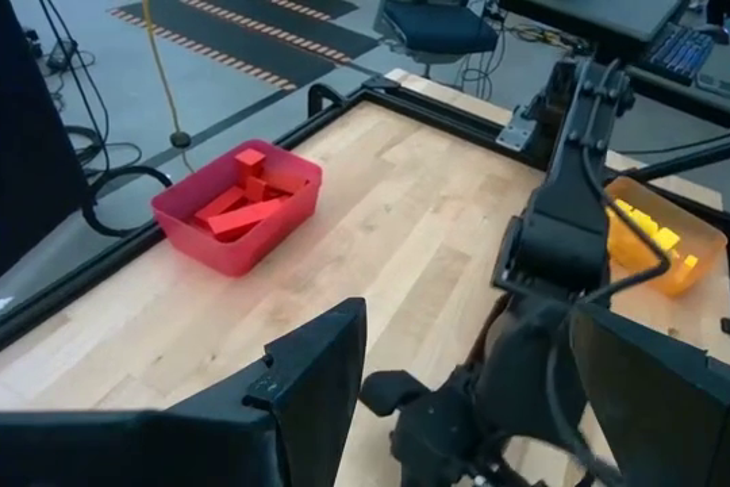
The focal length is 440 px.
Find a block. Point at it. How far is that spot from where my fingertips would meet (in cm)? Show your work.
Where the fingertips would meet: pixel (467, 324), depth ≈ 11.0 cm
Block: pixel (231, 198), depth ≈ 59.7 cm
Ahead = object depth - fingertip depth = 59.7 - 11.0 = 48.7 cm
Right of the fingertips ≈ -27.7 cm
Down from the fingertips ≈ -8.7 cm
Total distance = √(ahead² + right² + down²) = √(48.7² + (-27.7)² + (-8.7)²) = 56.7 cm
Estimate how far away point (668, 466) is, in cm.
7.0
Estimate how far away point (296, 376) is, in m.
0.068
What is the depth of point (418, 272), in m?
0.584
